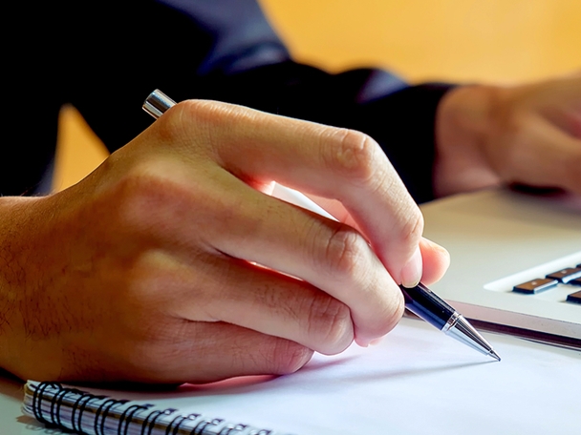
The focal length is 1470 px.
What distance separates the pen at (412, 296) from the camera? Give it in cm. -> 48.0
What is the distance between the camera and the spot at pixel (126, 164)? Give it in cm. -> 45.1
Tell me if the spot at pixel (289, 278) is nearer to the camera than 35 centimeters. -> Nope.
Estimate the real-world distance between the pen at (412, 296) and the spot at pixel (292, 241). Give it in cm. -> 5.4
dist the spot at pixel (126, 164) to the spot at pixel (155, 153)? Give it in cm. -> 1.0
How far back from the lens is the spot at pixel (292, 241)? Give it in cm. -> 44.3
